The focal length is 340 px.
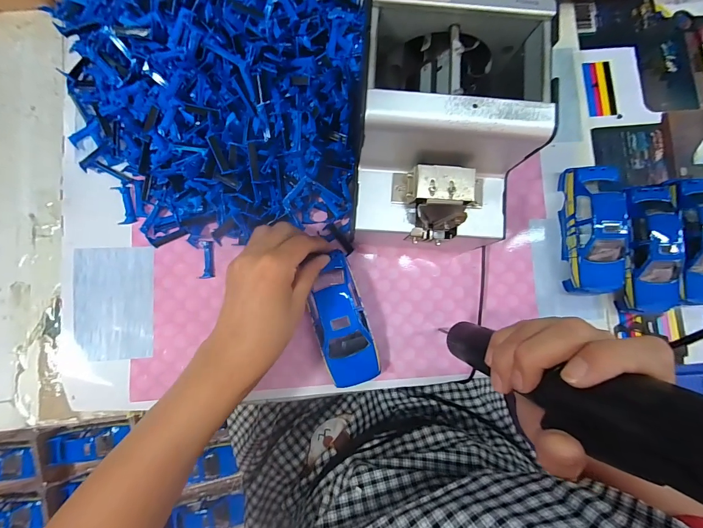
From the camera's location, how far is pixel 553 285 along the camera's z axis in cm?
35.0

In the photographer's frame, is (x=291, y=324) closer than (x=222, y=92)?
Yes

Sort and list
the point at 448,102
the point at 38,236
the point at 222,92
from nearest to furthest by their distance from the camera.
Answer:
the point at 448,102 < the point at 222,92 < the point at 38,236

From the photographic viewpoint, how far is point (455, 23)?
233 millimetres

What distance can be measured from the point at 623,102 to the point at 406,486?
0.461 m

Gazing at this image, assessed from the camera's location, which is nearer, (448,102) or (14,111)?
(448,102)

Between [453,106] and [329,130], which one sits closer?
[453,106]

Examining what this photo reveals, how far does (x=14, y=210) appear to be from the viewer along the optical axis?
334mm

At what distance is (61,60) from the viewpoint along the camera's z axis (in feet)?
1.138

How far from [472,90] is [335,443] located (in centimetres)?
42.8

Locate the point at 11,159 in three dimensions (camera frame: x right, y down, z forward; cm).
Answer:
(-34.1, -10.5, 33.9)

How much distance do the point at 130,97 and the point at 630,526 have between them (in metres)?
0.510

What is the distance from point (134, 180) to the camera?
0.339 metres

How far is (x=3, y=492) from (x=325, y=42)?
0.807 metres

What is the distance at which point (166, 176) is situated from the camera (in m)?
0.314

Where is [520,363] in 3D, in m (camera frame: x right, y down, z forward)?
(0.095, 0.056, 0.189)

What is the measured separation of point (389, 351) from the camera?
34.4 cm

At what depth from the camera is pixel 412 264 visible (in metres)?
0.347

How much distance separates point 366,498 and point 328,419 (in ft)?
0.498

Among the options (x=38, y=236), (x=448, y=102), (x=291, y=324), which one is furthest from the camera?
(x=38, y=236)

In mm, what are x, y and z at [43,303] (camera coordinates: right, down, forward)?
(-304, 39, 332)

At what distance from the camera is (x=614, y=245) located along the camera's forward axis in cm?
33.6

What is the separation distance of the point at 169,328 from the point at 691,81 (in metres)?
0.610
